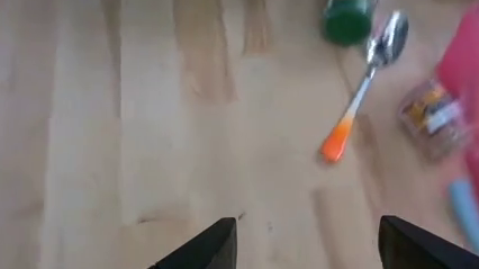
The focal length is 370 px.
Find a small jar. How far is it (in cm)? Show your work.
Pixel: (346, 24)
Edge pixels: (327, 3), (372, 12)
Size in pixels = sqrt((372 - 327)^2 + (12 - 3)^2) = 46 px
Physical size: about 4.0 cm
Distance from the camera = focal length * physical size / size in pixels = 370 * 4.0 / 46 = 32.2 cm
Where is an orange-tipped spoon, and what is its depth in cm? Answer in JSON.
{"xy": [385, 46], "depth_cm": 33.5}
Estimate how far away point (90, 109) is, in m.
0.27
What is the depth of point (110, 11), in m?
0.31
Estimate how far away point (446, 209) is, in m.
0.29
